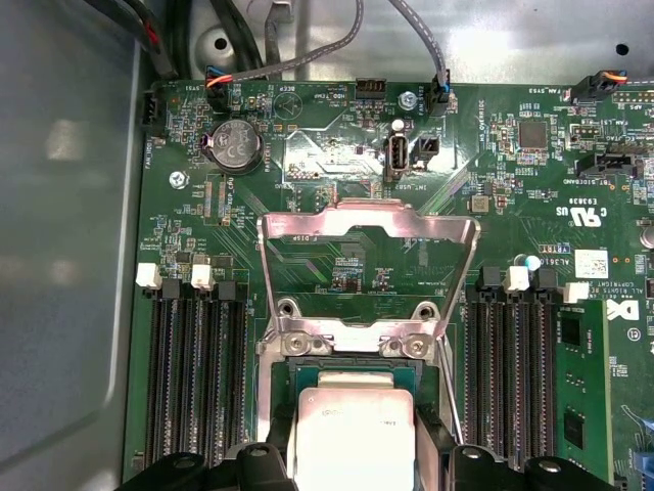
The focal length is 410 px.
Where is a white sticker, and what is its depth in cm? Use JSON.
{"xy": [591, 263], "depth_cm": 16.1}
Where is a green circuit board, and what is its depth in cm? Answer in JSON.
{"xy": [512, 140], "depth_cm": 16.6}
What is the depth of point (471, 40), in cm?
18.5
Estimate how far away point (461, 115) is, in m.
0.17
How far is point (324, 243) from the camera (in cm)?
16.4
